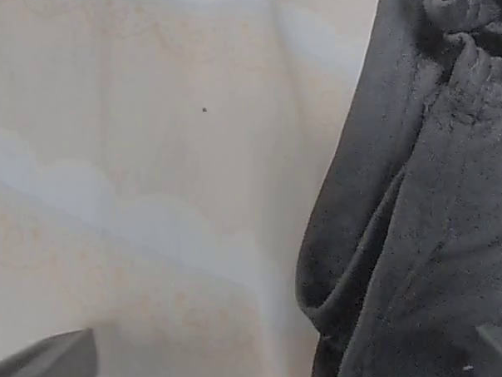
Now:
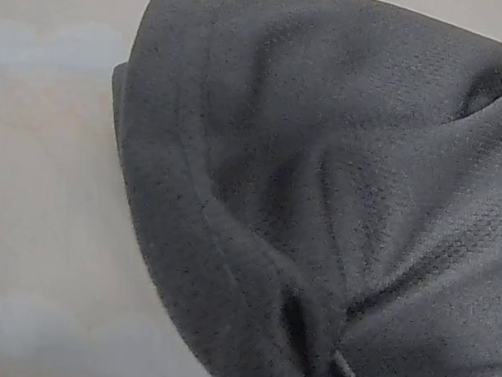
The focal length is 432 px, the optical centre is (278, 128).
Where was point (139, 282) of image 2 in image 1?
[389, 17]
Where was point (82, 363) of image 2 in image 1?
[341, 58]
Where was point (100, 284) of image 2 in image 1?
[361, 13]
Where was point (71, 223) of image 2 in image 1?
out of view
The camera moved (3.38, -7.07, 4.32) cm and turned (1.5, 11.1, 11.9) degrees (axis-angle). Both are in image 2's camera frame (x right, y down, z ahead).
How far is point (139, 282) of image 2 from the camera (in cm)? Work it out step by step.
Same point in image 1: (389, 17)
Lens distortion: too large to triangulate
Depth by eye ~ 9.4 cm
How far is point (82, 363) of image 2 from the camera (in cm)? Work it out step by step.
Same point in image 1: (341, 58)
Lens distortion: too large to triangulate
Depth by eye ~ 8.5 cm
